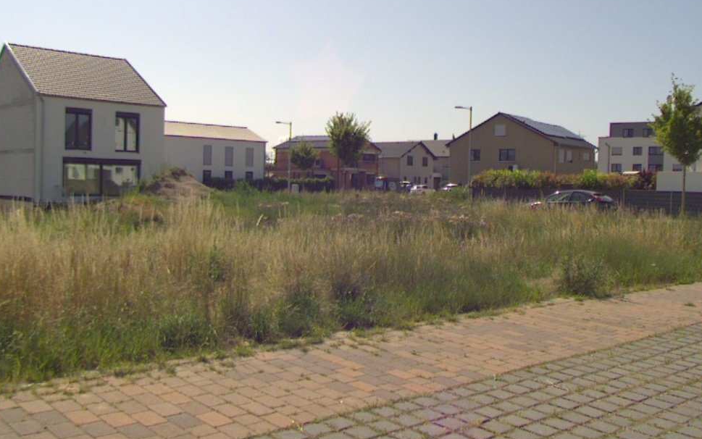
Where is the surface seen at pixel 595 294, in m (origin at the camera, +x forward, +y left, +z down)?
(9.87, -3.30, 0.97)

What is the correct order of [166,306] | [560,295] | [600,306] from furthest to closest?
[560,295]
[600,306]
[166,306]

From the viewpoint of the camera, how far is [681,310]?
29.1 feet

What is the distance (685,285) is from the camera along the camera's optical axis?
11166 mm

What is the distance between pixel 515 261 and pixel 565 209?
14.8 m

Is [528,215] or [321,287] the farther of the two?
[528,215]

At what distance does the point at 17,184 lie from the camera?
4273 cm

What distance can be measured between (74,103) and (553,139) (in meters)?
51.6

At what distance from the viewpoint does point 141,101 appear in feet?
145

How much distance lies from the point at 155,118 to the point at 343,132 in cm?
1251

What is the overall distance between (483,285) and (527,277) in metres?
2.62

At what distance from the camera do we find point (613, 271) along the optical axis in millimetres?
11208

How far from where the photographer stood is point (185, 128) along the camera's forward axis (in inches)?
3095

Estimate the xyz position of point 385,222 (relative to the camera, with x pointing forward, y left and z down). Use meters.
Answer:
(22.04, -1.05, 0.10)

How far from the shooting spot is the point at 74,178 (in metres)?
53.5

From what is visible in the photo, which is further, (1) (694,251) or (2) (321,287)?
(1) (694,251)

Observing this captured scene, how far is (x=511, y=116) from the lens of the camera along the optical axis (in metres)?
79.8

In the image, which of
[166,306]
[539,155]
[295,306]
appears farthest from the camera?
[539,155]

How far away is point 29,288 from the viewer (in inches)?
245

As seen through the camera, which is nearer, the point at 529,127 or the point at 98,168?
the point at 98,168

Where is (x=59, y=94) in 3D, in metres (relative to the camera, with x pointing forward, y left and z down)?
(40.89, 16.84, -6.95)

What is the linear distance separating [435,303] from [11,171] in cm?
4170

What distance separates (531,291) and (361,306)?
10.1ft
